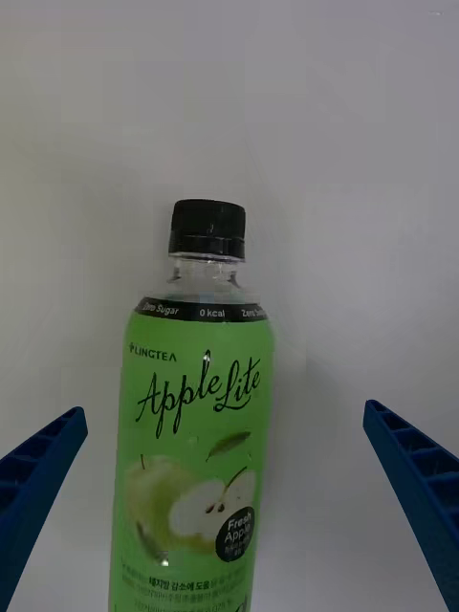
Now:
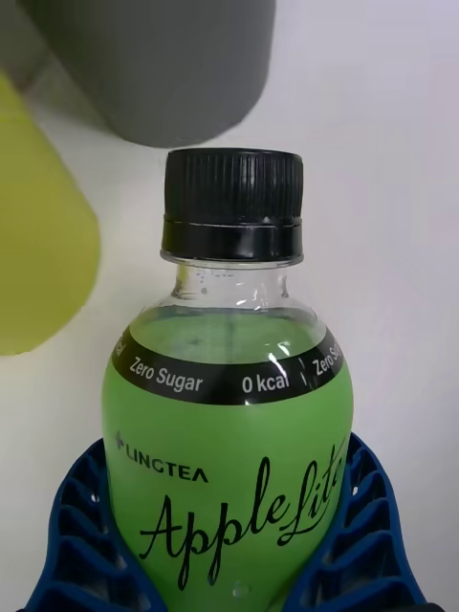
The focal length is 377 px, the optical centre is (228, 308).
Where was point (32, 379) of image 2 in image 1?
out of view
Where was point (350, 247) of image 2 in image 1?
[333, 49]
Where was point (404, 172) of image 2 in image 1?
out of view
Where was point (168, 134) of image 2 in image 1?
out of view
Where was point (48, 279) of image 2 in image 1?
out of view
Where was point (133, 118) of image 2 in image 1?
out of view
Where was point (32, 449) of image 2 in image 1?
out of view
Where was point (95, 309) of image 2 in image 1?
out of view
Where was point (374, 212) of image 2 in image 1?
out of view
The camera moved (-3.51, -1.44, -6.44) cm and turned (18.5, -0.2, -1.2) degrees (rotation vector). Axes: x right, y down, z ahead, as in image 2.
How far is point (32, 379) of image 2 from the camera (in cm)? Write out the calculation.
Same point in image 1: out of view, so can't triangulate
Estimated depth ≈ 25.9 cm
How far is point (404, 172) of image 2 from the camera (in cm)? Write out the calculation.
Same point in image 1: out of view, so can't triangulate
Estimated depth ≈ 26.7 cm
